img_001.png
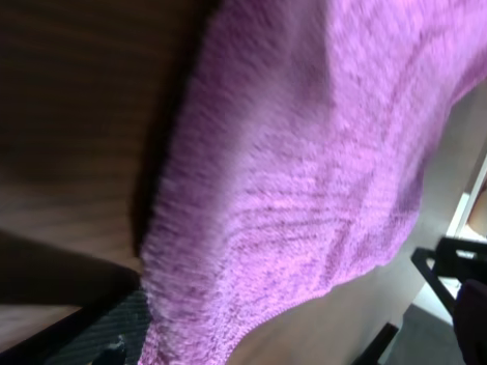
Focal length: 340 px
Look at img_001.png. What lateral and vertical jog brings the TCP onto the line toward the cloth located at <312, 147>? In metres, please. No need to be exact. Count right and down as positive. (+0.01, -0.02)
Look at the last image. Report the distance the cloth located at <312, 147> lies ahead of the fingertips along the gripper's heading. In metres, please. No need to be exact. 0.06
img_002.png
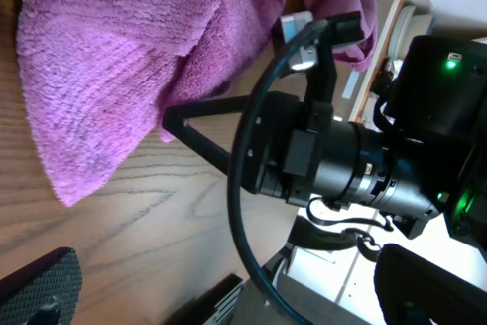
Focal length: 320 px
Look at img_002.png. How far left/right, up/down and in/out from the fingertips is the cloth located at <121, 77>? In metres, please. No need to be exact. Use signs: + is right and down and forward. (-0.06, -0.02, +0.12)
